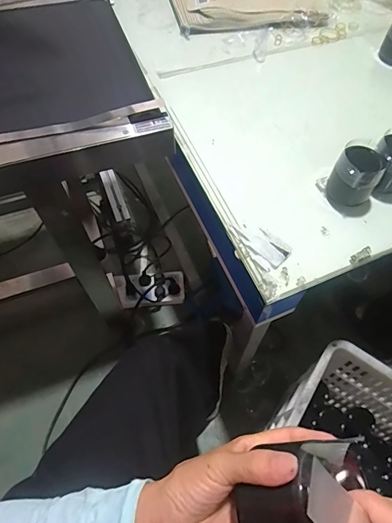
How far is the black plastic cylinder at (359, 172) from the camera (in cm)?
56.0
